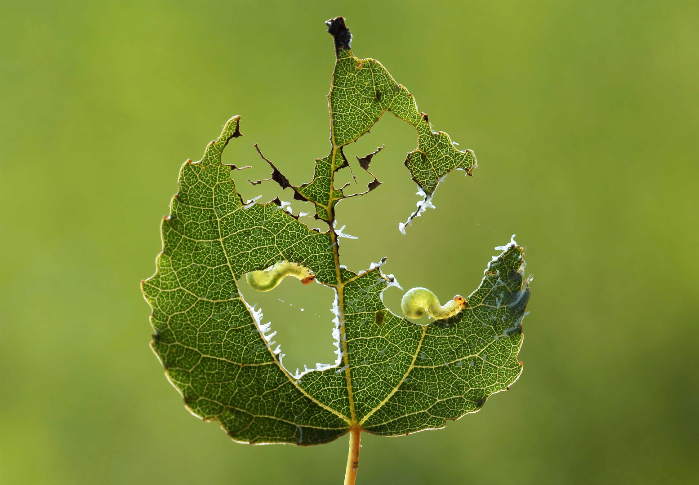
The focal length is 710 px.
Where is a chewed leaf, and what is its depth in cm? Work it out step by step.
Position in the image: (366, 331)
Edges: (163, 227), (516, 373)
Size in pixels = sqrt((516 - 163)^2 + (373 - 227)^2) = 382 px
Physical size ≈ 4.9 cm
Distance = focal length * physical size / size in pixels = 710 * 4.9 / 382 = 9.1 cm
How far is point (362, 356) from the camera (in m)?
0.093
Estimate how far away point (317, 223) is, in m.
0.094
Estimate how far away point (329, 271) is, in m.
0.094
